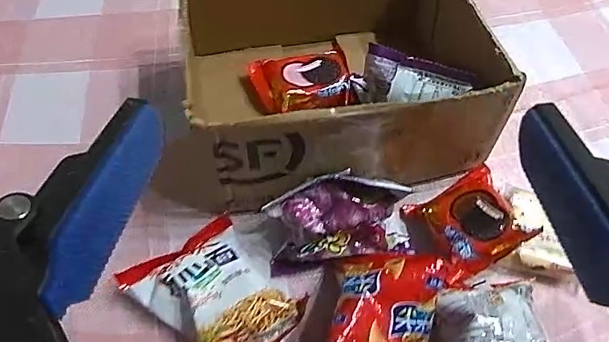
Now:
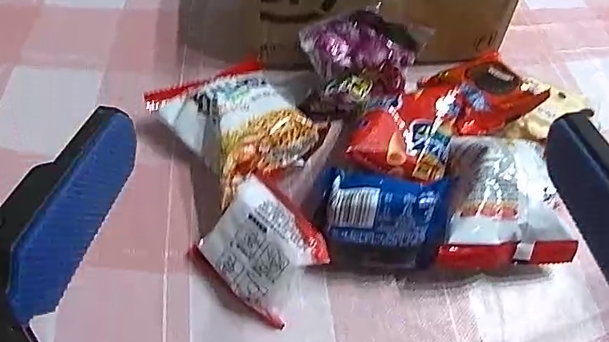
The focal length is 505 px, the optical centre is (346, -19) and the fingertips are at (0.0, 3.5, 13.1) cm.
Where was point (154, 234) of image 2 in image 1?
out of view
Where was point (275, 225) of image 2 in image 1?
out of view
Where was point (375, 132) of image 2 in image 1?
[354, 325]
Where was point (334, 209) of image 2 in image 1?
out of view
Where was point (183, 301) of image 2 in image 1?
out of view
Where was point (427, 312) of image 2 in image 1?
out of view
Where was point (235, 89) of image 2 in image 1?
[205, 271]
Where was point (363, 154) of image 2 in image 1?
out of view
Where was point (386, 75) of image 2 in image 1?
[364, 232]
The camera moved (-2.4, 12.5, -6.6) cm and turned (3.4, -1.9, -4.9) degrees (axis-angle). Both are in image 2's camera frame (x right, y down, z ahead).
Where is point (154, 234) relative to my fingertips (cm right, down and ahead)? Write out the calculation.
Same point in image 1: out of view, so can't triangulate
Estimated depth ≈ 28.4 cm
Right of the camera ≈ -12.7 cm
Down from the camera ≈ 16.7 cm
Offset = (right, down, depth) − fingertips = (-12.7, 16.7, 28.4) − (0.0, 3.5, 13.1) = (-12.7, 13.2, 15.3) cm
Would the fingertips close on that exact spot? no
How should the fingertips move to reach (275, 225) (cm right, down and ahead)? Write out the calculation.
Same point in image 1: out of view, so can't triangulate
Estimated depth ≈ 25.7 cm
Right of the camera ≈ -4.0 cm
Down from the camera ≈ 13.6 cm
Offset = (right, down, depth) − fingertips = (-4.0, 13.6, 25.7) − (0.0, 3.5, 13.1) = (-4.0, 10.1, 12.6) cm
Would the fingertips close on that exact spot? no
